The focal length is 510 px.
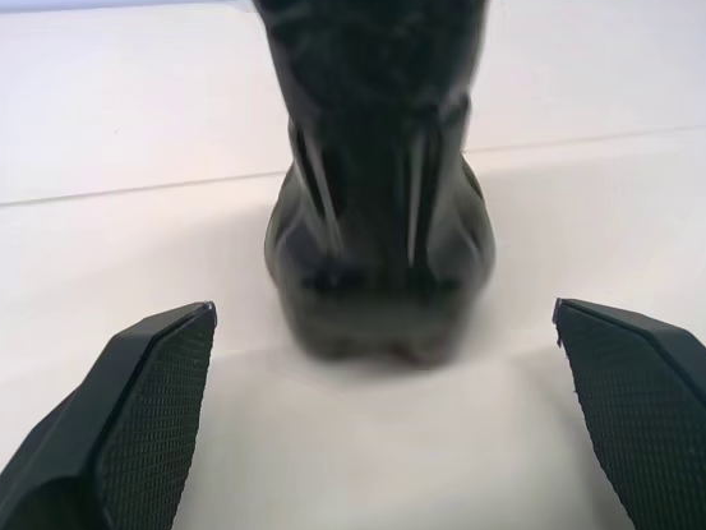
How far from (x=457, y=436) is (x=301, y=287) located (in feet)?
0.142

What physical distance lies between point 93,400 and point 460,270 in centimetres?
6.8

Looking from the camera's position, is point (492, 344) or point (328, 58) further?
point (492, 344)

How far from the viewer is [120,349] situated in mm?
72

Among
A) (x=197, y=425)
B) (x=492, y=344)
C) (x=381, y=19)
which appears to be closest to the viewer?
(x=381, y=19)

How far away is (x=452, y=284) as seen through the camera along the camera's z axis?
0.330 feet

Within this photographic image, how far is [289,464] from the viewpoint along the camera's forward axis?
91 mm

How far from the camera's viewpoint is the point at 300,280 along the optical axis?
10.1cm

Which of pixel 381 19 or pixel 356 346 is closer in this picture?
pixel 381 19

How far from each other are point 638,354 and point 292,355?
71 mm

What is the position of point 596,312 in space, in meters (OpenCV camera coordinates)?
(0.043, 0.008, 0.089)

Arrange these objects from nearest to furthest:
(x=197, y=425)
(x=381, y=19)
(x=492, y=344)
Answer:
1. (x=381, y=19)
2. (x=197, y=425)
3. (x=492, y=344)

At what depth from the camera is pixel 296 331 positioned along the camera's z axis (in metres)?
0.120

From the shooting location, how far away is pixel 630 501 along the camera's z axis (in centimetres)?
7.7

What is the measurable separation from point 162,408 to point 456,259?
2.32 inches

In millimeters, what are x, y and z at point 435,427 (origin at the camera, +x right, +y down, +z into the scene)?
(17, 33, 103)

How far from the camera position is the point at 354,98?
6.6 cm

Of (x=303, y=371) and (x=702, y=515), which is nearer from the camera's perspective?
(x=702, y=515)

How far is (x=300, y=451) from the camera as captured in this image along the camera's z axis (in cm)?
9.4

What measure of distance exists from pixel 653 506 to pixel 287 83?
0.258ft

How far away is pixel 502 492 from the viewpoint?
90 mm

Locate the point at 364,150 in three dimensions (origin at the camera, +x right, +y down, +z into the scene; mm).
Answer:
(2, -16, 71)
